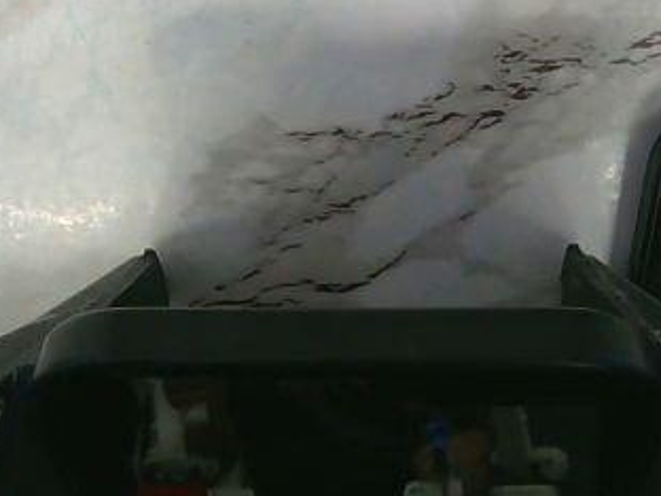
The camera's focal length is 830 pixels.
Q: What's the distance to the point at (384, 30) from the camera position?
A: 13.4cm
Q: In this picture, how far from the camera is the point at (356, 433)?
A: 10.4cm
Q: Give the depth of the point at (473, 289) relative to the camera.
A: 15.3cm
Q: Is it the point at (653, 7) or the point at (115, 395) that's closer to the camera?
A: The point at (115, 395)
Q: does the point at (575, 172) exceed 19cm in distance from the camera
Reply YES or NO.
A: NO
